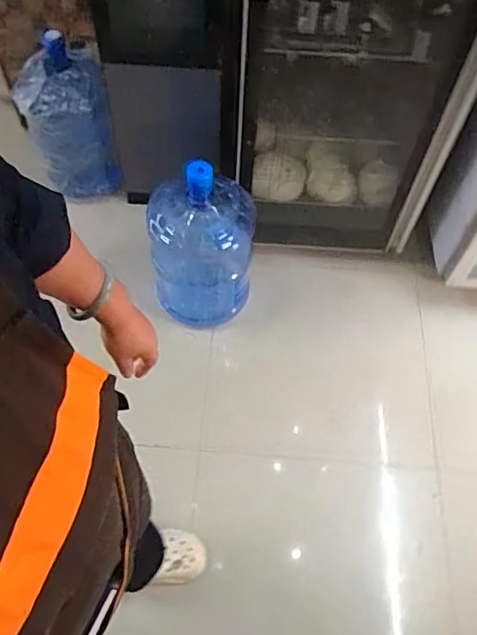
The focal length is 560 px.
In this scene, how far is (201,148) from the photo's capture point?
168.0 cm

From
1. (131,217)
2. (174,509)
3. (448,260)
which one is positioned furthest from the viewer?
(131,217)

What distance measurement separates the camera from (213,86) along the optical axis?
1504mm

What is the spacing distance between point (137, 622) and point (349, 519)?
609 mm

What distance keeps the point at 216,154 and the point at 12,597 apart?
5.060 feet

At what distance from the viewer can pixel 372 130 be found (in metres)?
1.526

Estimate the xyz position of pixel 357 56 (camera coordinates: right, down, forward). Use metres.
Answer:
(0.298, -0.657, 1.403)

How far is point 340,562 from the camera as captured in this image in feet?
4.789

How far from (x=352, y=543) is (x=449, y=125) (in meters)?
1.145

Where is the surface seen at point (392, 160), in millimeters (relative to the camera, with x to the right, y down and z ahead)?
(434, -442, 1569)

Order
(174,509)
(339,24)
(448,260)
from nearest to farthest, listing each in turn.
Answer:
(339,24) → (174,509) → (448,260)

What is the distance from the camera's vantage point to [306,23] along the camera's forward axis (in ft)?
4.419

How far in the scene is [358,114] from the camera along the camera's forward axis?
1.507 m

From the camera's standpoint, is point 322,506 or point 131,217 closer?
point 322,506

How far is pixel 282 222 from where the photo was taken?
1755 millimetres

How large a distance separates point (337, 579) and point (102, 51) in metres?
1.563

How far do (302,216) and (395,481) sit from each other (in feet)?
2.729

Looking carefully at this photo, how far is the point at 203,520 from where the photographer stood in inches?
58.28

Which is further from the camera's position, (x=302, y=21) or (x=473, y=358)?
(x=473, y=358)

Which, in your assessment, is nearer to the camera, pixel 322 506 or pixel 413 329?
pixel 322 506

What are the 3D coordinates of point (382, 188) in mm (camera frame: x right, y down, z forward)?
(424, -378, 1640)

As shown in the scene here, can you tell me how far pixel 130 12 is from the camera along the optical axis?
4.745ft

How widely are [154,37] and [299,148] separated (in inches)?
19.19
